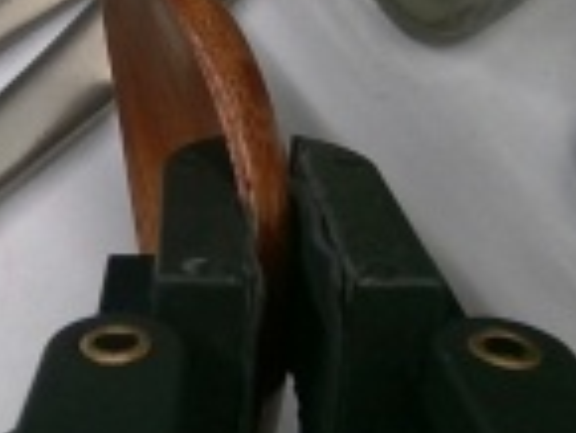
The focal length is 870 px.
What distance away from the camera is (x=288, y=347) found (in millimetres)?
87

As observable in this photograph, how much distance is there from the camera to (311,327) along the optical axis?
81 mm

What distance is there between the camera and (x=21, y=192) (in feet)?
0.43

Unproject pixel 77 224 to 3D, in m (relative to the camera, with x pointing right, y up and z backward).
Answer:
(-0.032, -0.001, -0.130)

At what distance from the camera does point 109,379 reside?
64mm

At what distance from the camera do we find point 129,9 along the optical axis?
0.12 metres

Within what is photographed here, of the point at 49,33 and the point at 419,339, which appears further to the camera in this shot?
the point at 49,33

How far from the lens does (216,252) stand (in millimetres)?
76

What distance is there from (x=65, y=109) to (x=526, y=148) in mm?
74

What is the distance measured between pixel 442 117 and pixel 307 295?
7.1 cm

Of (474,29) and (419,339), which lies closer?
(419,339)

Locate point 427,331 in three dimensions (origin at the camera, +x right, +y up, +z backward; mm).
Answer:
(11, -9, -73)

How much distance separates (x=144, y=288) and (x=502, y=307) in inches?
2.79

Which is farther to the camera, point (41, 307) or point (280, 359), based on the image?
point (41, 307)

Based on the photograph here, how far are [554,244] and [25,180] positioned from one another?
3.25 inches

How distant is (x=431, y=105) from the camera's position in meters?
0.14

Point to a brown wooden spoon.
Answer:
[176,53]

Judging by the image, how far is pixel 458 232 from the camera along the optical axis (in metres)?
0.14
